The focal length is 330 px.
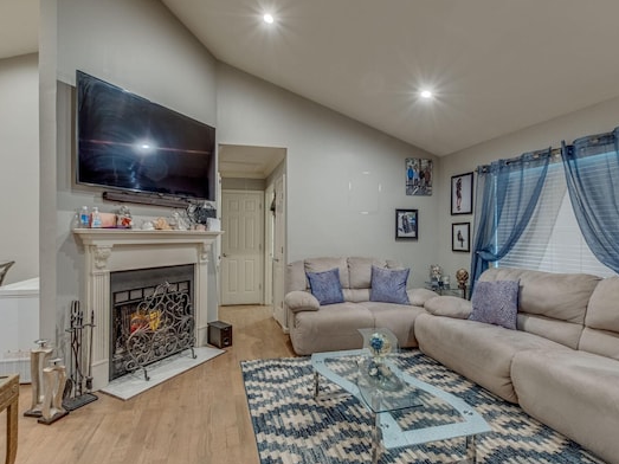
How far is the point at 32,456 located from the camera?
68.0 inches

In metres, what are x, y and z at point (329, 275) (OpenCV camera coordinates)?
(0.22, 0.50, 3.87)

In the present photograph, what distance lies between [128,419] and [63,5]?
3.02 meters

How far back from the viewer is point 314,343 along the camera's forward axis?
3365 mm

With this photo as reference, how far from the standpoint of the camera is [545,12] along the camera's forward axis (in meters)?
2.19

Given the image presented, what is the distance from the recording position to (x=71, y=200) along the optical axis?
2374mm

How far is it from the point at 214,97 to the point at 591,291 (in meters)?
4.10

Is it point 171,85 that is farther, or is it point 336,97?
point 336,97

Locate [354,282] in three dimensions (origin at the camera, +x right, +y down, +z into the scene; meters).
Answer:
(0.54, 0.62, 4.12)

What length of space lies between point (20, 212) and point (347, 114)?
155 inches

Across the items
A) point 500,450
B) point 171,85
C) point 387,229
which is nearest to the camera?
point 500,450

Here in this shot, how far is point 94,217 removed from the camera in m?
2.44

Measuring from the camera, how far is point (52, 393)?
211 cm

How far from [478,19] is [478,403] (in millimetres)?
2744

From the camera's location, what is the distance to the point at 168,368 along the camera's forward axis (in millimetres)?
2901

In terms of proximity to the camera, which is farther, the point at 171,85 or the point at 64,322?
the point at 171,85

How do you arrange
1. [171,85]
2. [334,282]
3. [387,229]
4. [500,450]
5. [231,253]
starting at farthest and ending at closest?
1. [231,253]
2. [387,229]
3. [334,282]
4. [171,85]
5. [500,450]

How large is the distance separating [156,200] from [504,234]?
12.1 ft

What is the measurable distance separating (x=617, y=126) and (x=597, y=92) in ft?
1.00

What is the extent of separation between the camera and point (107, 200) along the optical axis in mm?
2627

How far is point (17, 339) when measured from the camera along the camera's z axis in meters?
2.51

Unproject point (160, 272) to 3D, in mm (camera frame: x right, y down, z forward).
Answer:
(-1437, 391, 3032)

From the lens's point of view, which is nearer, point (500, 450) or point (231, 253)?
point (500, 450)
